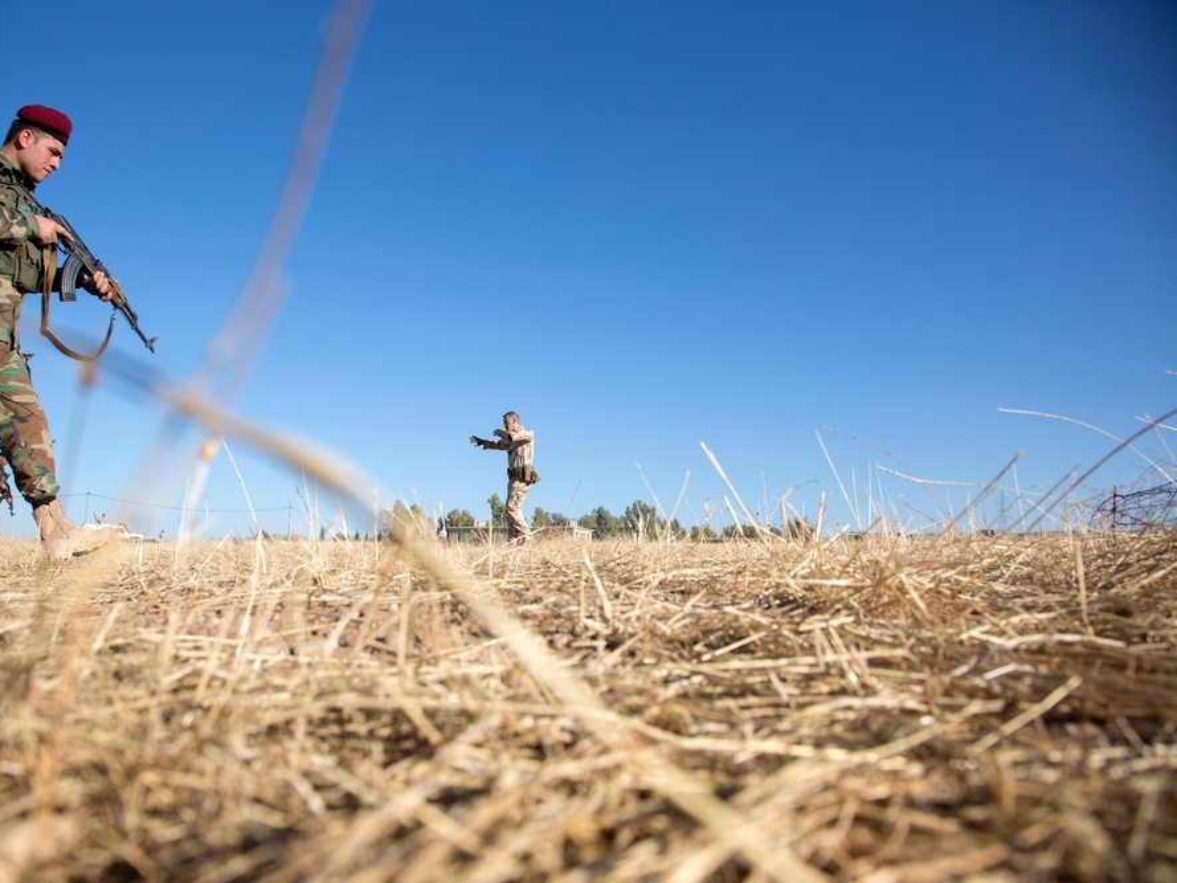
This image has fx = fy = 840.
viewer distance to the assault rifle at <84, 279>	3.99 meters.
